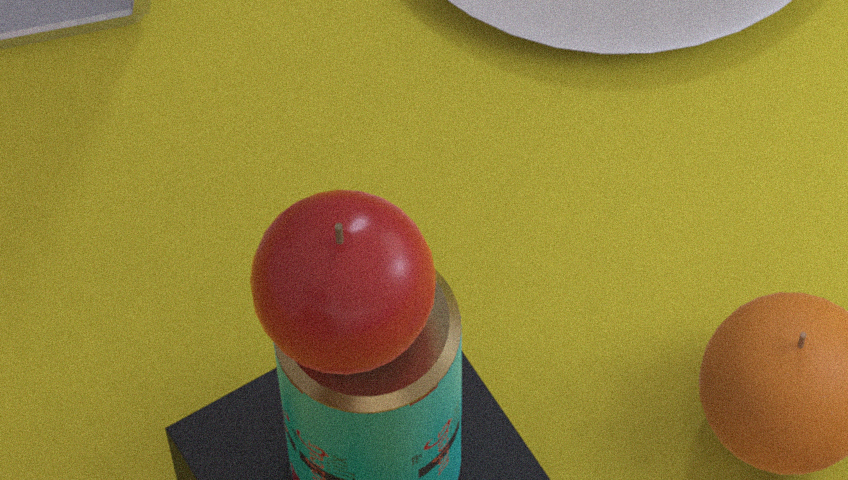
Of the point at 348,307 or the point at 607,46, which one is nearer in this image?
the point at 348,307

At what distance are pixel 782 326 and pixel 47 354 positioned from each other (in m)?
0.317

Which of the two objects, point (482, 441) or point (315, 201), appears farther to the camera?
point (482, 441)

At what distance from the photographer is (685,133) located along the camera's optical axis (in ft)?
3.939

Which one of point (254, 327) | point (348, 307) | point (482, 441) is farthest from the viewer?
point (254, 327)

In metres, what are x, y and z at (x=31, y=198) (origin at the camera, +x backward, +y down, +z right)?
(-1.188, -0.019, -0.175)

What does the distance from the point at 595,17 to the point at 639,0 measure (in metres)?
0.023

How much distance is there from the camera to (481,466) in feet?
3.390

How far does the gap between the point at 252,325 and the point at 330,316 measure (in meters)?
0.287

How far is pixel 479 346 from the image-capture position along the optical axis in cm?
115.1

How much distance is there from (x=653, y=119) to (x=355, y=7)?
0.149m

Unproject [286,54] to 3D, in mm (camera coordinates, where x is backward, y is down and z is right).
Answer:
(-1223, -85, -63)

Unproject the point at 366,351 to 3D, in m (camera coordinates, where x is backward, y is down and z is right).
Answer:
(-0.882, 0.037, -0.019)

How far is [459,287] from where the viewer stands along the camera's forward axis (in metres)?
1.165

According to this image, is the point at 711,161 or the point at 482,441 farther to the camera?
the point at 711,161

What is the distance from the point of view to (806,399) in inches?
41.98

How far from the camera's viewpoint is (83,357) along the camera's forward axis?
1.150 meters

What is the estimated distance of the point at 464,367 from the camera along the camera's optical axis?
105.3 centimetres

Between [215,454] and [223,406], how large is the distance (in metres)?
0.021

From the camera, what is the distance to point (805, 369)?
106.8 cm

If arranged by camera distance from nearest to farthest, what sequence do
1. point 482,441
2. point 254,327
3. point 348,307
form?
point 348,307 < point 482,441 < point 254,327

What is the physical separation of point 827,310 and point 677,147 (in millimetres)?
141

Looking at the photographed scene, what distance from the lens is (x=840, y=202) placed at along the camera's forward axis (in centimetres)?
118.3
